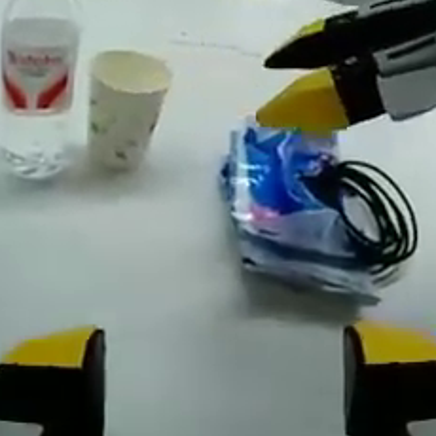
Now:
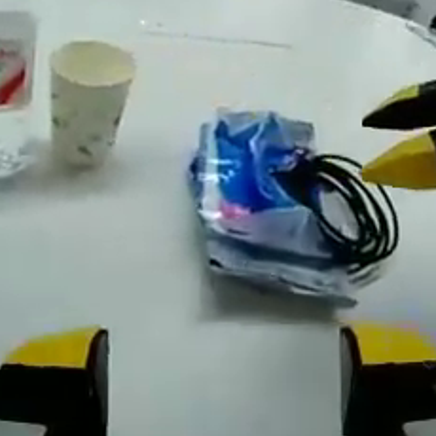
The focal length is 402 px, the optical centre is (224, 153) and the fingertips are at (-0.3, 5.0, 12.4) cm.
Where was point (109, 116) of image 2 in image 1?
[145, 122]
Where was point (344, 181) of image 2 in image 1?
[365, 186]
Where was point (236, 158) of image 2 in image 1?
[264, 163]
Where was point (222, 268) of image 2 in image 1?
[256, 266]
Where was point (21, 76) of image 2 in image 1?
[64, 82]
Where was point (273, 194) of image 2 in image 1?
[302, 197]
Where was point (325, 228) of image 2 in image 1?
[349, 230]
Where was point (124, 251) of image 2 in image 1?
[159, 250]
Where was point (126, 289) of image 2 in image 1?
[157, 288]
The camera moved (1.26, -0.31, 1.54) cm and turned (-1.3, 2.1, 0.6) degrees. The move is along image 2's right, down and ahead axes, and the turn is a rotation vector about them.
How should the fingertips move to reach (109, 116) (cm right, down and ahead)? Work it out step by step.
Same point in image 1: (145, 122)
Lens distortion: too large to triangulate
Estimated depth: about 27.9 cm
Right of the camera: about -8.3 cm
Down from the camera: about -2.7 cm
Offset = (right, down, depth) - fingertips = (-8.3, -2.7, 27.9) - (-0.3, 5.0, 12.4) = (-8.0, -7.7, 15.5) cm
Between the fingers? no
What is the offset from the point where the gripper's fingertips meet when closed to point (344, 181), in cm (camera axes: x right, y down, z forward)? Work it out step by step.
Same point in image 1: (365, 186)
Lens distortion: small
Without the rotation = (365, 186) rotated by (1.3, -2.1, -0.6) degrees = (349, 175)
Shift in y = 175 - 181 = -6 px, too small to triangulate
Estimated depth: about 36.1 cm
Right of the camera: about 11.1 cm
Down from the camera: about 2.5 cm
Offset = (right, down, depth) - fingertips = (11.1, 2.5, 36.1) - (-0.3, 5.0, 12.4) = (11.4, -2.5, 23.7) cm
Between the fingers? no
